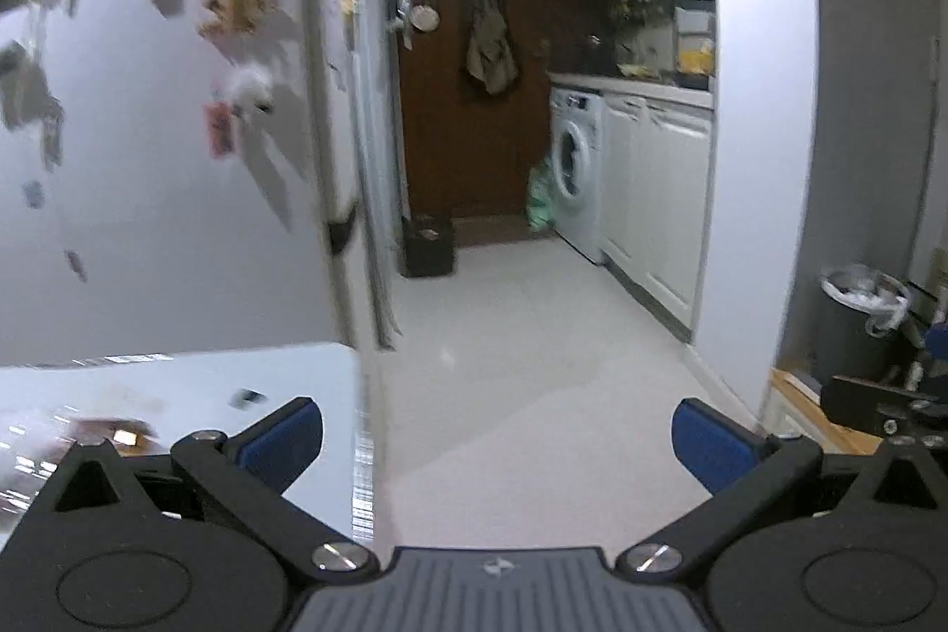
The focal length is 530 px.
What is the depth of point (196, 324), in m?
1.00
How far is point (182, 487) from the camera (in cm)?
8.0
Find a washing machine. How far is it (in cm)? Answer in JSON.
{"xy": [578, 114], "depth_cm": 249.9}
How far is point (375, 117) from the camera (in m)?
2.62
